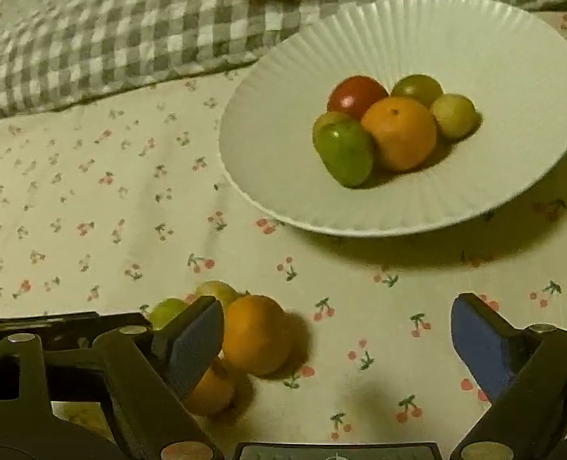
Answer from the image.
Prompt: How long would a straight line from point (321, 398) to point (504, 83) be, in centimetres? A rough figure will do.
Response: Looks like 21 centimetres.

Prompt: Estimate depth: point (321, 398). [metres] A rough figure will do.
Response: Roughly 0.22 metres from the viewpoint.

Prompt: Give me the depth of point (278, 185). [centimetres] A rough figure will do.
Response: The depth is 27 centimetres.

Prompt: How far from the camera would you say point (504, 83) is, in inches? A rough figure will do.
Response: It's roughly 11 inches from the lens.

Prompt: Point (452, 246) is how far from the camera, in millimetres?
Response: It's about 243 millimetres away.

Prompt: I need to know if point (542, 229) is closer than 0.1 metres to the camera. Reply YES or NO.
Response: NO

